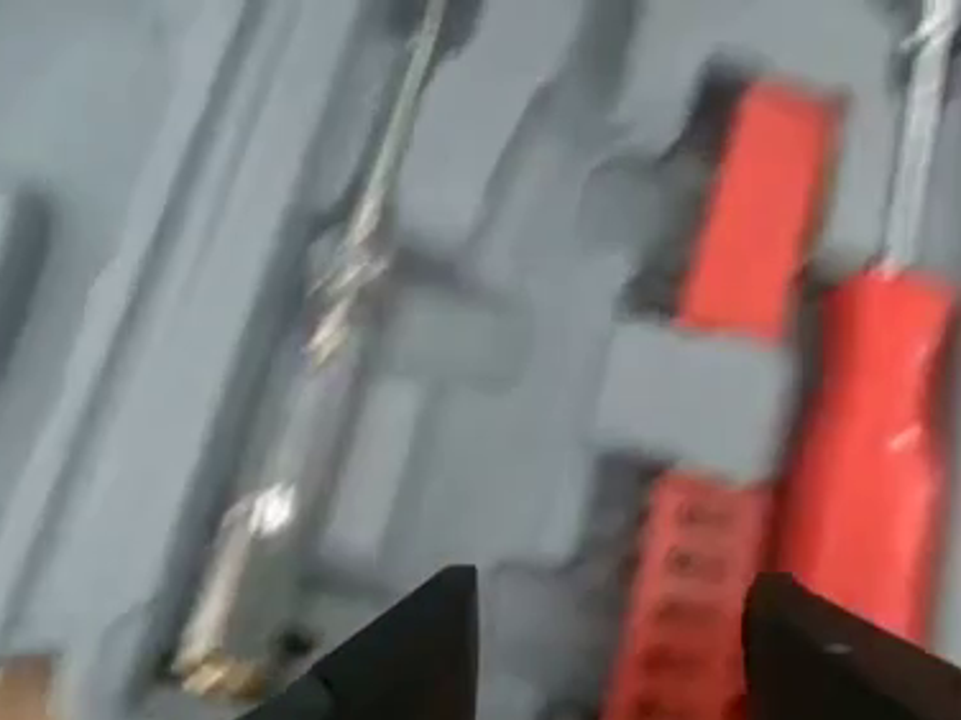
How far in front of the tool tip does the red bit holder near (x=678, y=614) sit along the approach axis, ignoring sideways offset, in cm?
1.5
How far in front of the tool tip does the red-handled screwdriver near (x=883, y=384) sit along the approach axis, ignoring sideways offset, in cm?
3.2
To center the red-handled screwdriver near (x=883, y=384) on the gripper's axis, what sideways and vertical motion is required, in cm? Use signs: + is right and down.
4.4, -2.3
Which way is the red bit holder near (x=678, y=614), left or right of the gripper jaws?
right
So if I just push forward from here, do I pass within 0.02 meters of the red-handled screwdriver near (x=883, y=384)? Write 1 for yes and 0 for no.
0
